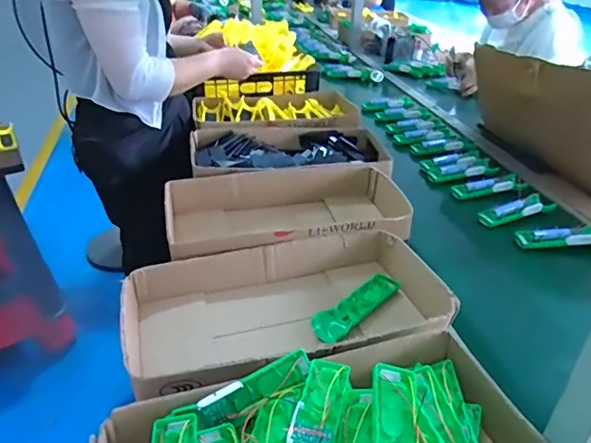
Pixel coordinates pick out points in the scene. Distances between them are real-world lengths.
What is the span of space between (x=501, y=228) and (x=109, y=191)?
0.872 metres

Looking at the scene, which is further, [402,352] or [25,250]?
[25,250]

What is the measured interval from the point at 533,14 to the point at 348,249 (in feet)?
4.457

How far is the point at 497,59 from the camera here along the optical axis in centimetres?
122.3

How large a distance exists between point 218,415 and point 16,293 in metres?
1.410

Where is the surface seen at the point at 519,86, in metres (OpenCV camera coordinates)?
(0.533, -0.319, 1.174)

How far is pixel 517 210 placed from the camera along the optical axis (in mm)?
979

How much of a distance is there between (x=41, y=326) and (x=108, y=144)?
0.849 m

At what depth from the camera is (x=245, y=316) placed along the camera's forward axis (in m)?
0.723

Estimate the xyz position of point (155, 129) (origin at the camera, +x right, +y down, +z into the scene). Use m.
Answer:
(-0.311, -0.203, 1.093)

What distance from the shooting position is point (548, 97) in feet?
3.672

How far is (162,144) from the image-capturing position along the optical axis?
1.122m

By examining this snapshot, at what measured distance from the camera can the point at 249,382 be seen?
0.520m

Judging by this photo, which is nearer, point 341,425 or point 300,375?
point 341,425

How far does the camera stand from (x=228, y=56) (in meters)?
1.120

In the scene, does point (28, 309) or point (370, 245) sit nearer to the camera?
point (370, 245)

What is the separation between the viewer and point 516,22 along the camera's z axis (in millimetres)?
1722

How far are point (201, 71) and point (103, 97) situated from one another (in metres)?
0.218

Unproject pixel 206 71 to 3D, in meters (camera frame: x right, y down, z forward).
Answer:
(-0.199, -0.333, 1.103)

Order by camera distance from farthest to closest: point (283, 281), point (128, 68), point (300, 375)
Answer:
point (128, 68)
point (283, 281)
point (300, 375)

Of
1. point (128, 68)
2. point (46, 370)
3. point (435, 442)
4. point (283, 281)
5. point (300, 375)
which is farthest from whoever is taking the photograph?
point (46, 370)

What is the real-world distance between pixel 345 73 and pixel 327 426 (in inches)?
64.89

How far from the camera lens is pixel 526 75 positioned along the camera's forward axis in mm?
1134
